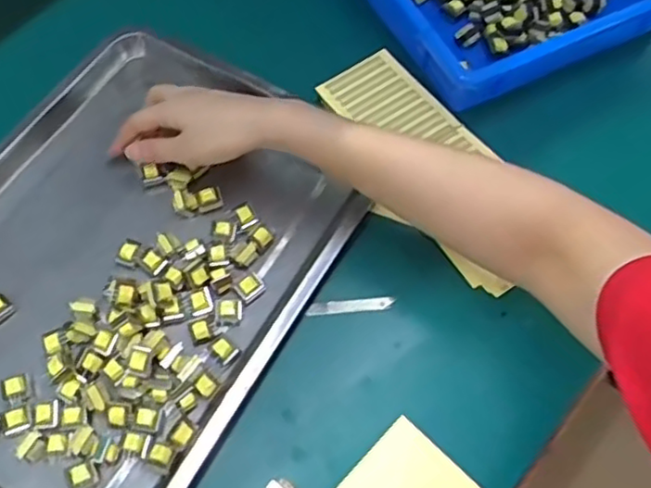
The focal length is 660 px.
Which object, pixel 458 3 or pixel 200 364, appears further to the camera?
pixel 458 3

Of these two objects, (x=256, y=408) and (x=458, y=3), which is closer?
(x=256, y=408)

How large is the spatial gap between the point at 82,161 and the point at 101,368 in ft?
0.61

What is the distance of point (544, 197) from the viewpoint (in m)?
0.41

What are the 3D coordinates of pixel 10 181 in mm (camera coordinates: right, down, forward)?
(-269, -53, 531)

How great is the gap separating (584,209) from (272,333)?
0.693 feet

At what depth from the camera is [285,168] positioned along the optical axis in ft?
1.81

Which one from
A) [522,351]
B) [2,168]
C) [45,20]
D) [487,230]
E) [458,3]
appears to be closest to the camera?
[487,230]

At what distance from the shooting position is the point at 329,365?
0.48m

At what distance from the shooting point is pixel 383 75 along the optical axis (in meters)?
0.58

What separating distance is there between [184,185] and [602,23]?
0.38m

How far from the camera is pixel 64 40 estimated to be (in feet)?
3.36

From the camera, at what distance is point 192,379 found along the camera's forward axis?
45.4 centimetres

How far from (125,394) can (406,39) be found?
0.37 m

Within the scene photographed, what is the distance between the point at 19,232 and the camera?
0.52 meters

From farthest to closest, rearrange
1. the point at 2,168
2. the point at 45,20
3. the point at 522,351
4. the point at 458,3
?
1. the point at 45,20
2. the point at 458,3
3. the point at 2,168
4. the point at 522,351

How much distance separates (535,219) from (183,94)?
0.865 ft

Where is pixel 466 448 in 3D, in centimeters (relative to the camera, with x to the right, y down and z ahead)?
(9.0, 13.3, 46.1)

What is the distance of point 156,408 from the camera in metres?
0.45

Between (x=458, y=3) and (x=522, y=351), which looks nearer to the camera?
(x=522, y=351)

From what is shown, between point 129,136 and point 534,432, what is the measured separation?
1.166 ft

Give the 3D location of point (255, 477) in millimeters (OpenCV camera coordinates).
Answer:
(-48, 153, 444)

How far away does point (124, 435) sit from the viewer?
1.433 feet
